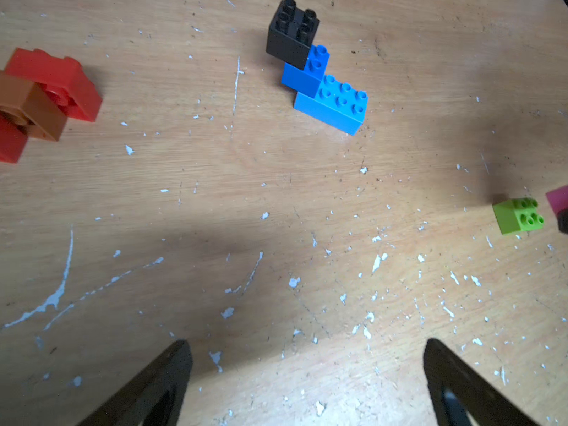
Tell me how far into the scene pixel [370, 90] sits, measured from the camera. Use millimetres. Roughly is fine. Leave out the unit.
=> 250
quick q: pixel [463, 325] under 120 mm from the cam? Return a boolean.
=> False
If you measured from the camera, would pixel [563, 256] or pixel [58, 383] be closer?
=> pixel [58, 383]
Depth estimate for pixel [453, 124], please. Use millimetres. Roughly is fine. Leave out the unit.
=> 264
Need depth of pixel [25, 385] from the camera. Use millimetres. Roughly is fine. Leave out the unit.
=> 137
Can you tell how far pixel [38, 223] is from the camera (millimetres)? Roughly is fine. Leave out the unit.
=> 159
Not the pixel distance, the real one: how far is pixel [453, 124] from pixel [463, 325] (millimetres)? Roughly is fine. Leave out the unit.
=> 204
